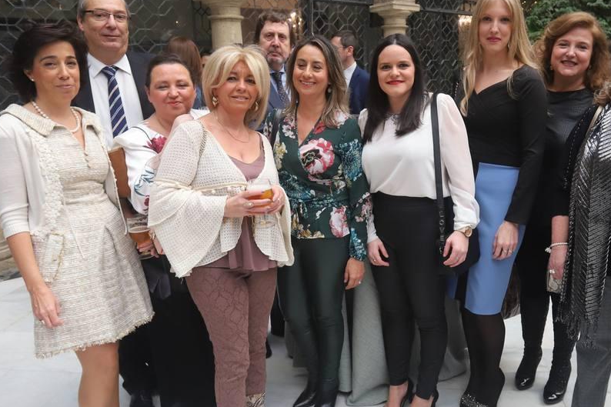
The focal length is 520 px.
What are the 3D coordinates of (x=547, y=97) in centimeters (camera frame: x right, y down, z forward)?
(117, -51, 237)

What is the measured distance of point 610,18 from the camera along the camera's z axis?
8705 millimetres

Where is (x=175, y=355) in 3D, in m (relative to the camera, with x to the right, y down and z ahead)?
(-0.64, 0.77, 2.74)

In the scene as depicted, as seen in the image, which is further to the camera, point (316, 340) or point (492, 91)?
point (316, 340)

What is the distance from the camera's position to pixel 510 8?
7.45ft

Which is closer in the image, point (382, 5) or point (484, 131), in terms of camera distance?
point (484, 131)

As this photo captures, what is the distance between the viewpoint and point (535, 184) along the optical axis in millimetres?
2283

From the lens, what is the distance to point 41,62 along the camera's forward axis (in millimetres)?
2098

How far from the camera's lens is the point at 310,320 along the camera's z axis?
280 cm

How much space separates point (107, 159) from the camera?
2238mm

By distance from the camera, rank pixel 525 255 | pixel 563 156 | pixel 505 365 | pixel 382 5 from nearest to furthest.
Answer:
pixel 563 156
pixel 525 255
pixel 505 365
pixel 382 5

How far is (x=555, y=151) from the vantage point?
241 centimetres

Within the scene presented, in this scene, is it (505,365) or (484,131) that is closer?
(484,131)

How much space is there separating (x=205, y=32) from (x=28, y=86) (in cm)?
476

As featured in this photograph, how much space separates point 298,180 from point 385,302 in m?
0.76

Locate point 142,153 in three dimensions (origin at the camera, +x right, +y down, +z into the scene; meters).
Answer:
(-0.69, -0.22, 2.37)

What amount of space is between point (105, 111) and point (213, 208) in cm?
116

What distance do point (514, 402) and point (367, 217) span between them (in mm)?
1375

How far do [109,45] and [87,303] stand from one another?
53.9 inches

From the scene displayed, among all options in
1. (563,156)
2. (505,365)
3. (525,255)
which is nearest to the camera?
(563,156)

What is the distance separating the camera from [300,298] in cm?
270

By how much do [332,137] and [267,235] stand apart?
536 mm

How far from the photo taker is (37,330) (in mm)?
2115
